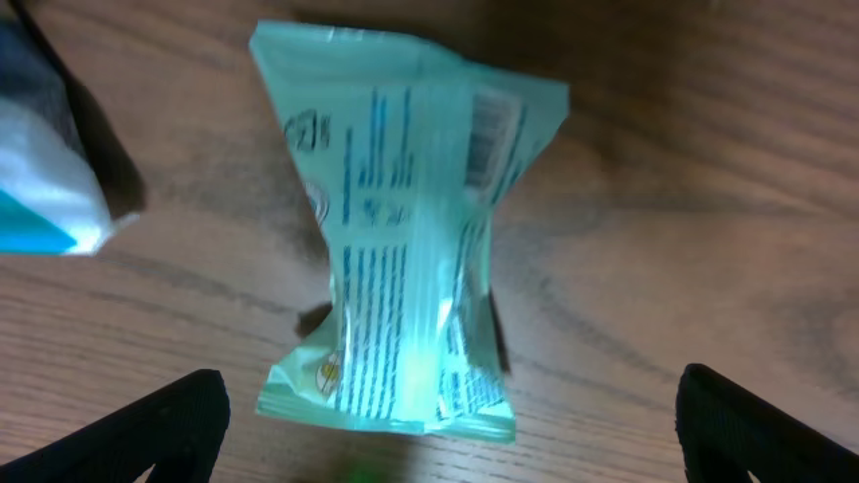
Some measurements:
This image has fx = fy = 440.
the teal packet @ (419, 128) relative to the jaws, all three axes please
Reply in plain English.
Answer:
0.2 cm left, 5.1 cm up and 3.5 cm forward.
